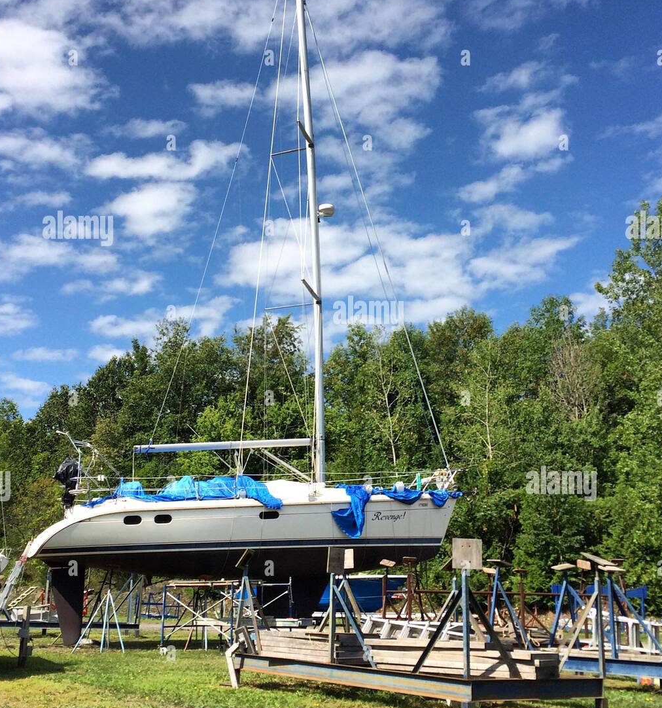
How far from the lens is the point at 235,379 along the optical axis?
176 ft

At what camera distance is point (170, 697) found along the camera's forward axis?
10739 millimetres

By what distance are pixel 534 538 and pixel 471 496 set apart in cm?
441

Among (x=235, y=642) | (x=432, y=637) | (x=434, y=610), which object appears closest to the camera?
(x=432, y=637)

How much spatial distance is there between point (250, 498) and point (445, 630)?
23.4 feet

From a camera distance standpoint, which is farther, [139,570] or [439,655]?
[139,570]

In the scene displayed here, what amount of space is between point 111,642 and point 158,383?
34567 mm

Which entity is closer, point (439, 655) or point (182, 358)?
point (439, 655)

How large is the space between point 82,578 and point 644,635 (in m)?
14.5

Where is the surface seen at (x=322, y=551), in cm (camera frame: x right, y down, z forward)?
(-22, 506, 1924)

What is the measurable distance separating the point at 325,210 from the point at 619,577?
43.3ft

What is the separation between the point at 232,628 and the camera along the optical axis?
13.4 meters

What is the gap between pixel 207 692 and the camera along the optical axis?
1126 cm

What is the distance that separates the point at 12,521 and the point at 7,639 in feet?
87.5

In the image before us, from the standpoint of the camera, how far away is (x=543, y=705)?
33.1 feet

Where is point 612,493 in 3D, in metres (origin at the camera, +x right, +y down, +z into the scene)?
(12.81, 6.33, 33.45)

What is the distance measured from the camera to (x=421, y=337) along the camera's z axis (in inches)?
2020

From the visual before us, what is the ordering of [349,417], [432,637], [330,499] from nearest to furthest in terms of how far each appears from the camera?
[432,637] < [330,499] < [349,417]

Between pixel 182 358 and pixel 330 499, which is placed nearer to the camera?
pixel 330 499

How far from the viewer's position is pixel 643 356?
3189cm

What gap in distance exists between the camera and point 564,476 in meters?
31.8

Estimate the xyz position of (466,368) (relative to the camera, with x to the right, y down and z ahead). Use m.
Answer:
(8.90, 0.92, 48.54)

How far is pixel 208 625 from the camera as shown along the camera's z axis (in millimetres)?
15794
